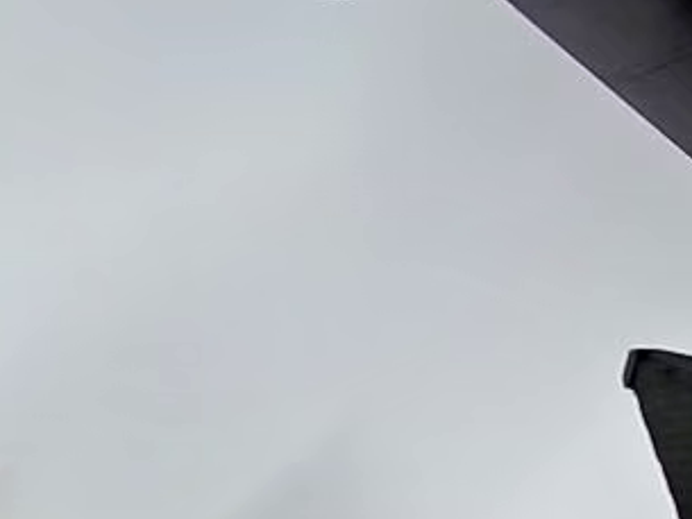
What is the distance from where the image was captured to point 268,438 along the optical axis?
13.6 cm

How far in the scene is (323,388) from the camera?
5.98 inches

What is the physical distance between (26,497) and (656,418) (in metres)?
0.10

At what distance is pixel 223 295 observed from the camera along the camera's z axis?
0.515ft

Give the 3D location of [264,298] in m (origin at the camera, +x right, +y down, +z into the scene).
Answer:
(-0.020, 0.009, 0.163)

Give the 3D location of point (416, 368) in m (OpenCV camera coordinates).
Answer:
(0.017, 0.027, 0.170)

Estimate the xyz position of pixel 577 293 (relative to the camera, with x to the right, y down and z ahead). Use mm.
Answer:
(74, 11, 226)

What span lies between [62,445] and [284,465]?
43 millimetres

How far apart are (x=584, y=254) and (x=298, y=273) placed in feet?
0.39

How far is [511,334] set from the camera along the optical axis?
19.6 cm

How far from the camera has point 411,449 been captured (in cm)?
15.1

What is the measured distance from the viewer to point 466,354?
0.595 feet

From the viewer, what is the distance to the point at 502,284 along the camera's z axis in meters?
0.21

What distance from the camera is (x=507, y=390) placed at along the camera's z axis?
0.18m

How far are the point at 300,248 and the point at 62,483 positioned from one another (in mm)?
90

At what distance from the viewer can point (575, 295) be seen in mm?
225
